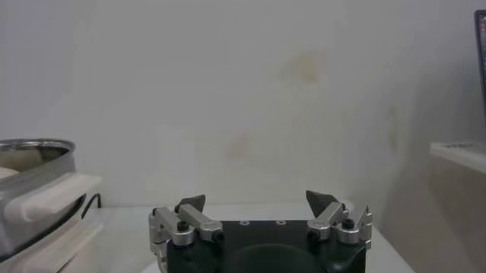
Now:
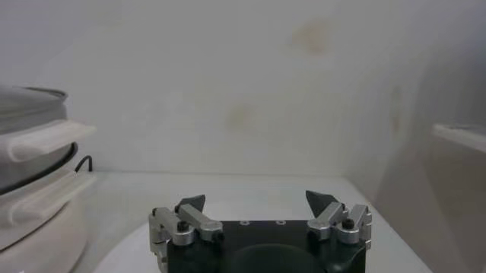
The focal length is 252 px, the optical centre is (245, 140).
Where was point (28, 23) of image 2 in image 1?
[40, 75]
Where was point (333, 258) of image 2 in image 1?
on the gripper
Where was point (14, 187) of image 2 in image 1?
[27, 244]
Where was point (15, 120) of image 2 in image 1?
[28, 182]
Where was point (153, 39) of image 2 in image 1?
[153, 80]
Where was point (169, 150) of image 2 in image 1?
[174, 183]
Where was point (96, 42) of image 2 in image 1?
[101, 87]
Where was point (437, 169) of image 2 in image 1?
[441, 185]
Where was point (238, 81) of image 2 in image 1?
[236, 114]
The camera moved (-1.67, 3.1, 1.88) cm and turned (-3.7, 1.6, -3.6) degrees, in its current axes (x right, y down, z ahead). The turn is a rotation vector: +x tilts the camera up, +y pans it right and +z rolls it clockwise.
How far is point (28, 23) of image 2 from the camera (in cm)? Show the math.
In image 1: (40, 75)
Lens distortion: small
With the camera's turn undone = (40, 75) rotated by (3.7, -1.6, 3.6) degrees = (29, 42)
Disparity in y = 42 - 23 = 19 px
Pixels from centre = 42 - 140 = -98 px
Depth = (focal length * move down - pixels from centre * move ahead) / disparity = (252 * 3.1 - (-98) * 1.88) / 19 = (781.2 - (-184.24)) / 19 = 965.44 / 19 = 50.8 cm
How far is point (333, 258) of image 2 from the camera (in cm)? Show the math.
In image 1: it moves with the camera, so can't triangulate
Estimated depth ≈ 12.7 cm
